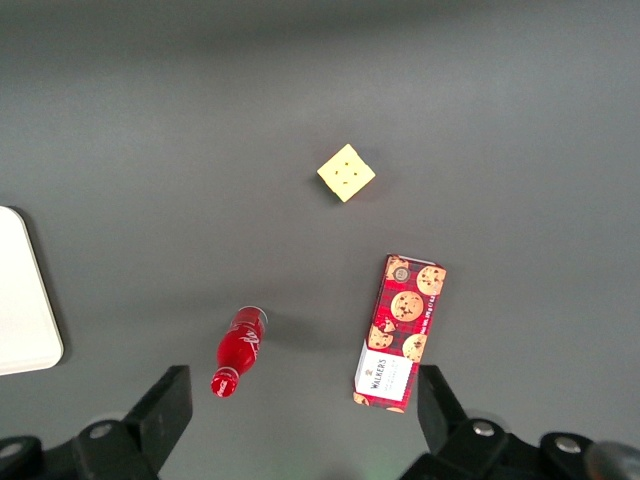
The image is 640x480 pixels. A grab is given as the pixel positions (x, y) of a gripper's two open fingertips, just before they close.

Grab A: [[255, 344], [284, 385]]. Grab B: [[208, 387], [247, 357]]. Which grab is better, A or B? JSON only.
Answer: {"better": "B", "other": "misses"}

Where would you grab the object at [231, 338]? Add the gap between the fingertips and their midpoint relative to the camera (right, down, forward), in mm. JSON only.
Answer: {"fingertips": [[206, 356], [252, 386]], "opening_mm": 67, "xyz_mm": [-115, 160, 467]}

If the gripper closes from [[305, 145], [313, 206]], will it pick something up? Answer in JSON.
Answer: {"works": false, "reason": "slips"}

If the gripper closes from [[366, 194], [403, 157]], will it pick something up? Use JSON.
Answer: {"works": false, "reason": "slips"}

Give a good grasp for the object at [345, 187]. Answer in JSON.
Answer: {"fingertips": [[324, 191], [365, 154]]}

